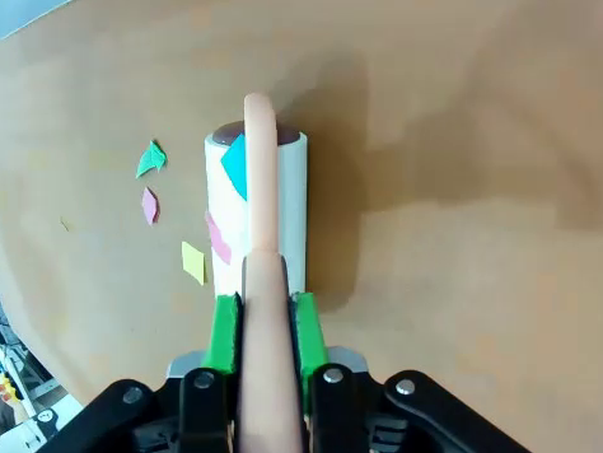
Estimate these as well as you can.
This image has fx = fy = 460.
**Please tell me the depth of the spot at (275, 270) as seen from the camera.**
17.1 cm

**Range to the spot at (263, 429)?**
11.2 cm

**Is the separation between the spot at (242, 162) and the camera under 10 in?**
yes

